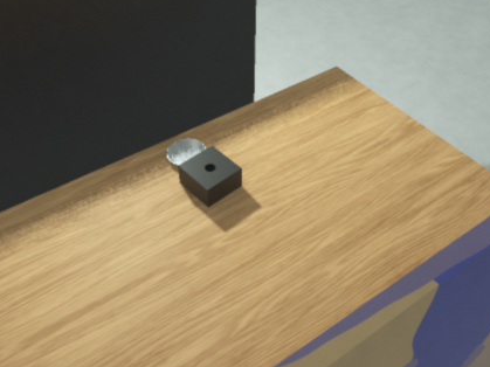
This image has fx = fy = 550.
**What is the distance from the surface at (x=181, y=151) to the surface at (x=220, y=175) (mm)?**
148 mm

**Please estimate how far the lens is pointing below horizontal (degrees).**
46 deg

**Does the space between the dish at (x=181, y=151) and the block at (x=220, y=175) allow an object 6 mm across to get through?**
yes

